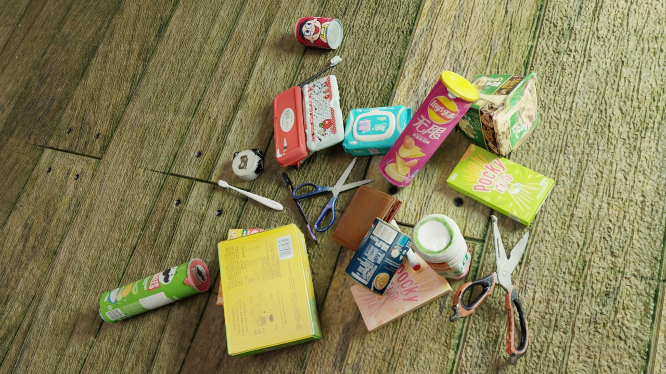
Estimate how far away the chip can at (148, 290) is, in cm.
99.4
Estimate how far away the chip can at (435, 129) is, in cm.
82.7
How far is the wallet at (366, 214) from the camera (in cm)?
87.9
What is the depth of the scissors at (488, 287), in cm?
73.2
